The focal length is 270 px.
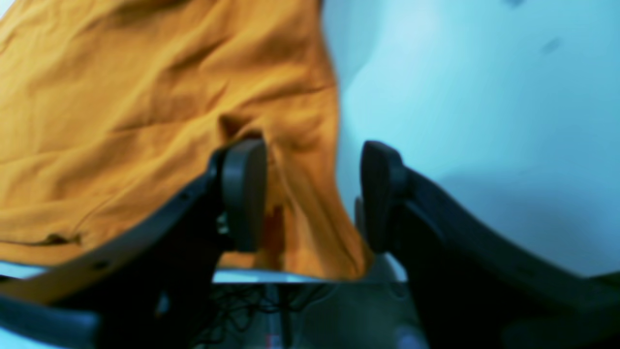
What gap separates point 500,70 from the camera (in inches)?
5.46

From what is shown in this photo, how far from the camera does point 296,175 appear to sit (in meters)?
0.145

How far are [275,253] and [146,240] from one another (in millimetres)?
94

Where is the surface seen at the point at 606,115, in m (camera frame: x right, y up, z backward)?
(0.146, 0.029, -0.128)

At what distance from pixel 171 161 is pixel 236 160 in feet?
0.329

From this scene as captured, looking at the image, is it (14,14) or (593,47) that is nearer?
(593,47)

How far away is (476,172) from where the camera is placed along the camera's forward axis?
14.4 cm

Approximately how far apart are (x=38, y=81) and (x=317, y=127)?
208 millimetres

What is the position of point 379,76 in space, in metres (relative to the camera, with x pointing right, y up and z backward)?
(0.040, 0.057, -0.155)

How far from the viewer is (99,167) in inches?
6.97

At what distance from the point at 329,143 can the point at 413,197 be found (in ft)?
0.261

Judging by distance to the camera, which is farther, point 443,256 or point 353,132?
point 353,132

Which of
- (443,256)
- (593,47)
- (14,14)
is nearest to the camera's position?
(443,256)

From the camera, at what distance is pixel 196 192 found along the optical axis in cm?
8.1

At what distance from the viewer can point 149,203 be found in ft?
0.541

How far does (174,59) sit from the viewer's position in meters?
0.162

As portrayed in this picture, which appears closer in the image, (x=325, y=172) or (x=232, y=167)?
(x=232, y=167)

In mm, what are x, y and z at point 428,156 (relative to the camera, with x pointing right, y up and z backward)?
(67, 10, -150)

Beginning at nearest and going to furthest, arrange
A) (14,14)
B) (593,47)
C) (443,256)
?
(443,256), (593,47), (14,14)

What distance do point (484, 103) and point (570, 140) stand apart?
4.5 cm

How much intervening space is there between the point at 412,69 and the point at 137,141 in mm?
176

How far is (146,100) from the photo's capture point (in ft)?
0.539

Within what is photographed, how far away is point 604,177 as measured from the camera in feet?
0.426
